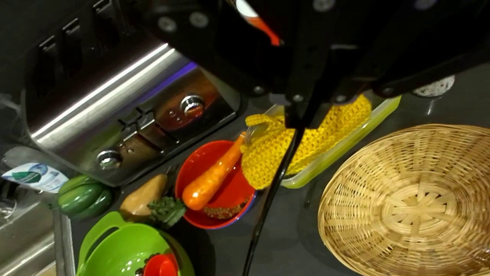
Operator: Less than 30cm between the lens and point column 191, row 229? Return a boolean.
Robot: False
